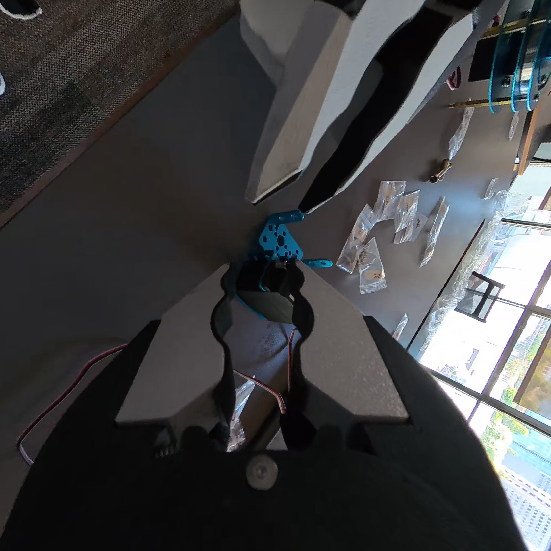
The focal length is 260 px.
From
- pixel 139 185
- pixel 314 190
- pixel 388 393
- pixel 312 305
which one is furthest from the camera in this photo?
pixel 314 190

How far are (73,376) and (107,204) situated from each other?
8.6cm

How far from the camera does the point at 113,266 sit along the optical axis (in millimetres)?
125

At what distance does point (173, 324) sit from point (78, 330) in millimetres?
68

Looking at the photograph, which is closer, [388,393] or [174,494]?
[174,494]

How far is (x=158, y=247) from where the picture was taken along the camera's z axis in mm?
138

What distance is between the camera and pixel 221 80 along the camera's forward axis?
136mm

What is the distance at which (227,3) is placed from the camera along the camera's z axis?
1.102m

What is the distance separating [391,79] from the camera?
0.126 m

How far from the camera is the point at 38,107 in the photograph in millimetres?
810

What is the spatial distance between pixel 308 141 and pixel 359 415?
0.296 feet

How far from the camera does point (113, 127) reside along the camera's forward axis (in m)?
0.111

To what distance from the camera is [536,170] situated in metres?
4.146

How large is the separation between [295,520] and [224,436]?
0.536ft

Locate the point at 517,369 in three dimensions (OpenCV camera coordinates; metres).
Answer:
(2.600, 1.039, 2.920)

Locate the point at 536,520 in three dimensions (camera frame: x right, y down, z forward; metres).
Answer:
(2.235, 2.120, 2.260)

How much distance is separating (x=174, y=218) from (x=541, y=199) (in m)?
5.337

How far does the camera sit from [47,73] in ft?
2.639

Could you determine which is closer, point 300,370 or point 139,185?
point 300,370

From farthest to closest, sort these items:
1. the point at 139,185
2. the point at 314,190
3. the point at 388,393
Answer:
the point at 314,190, the point at 139,185, the point at 388,393

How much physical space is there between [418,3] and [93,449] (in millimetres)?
152

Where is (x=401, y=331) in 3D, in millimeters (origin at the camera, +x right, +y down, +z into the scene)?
(232, 107, 496)

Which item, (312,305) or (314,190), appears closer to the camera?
(312,305)
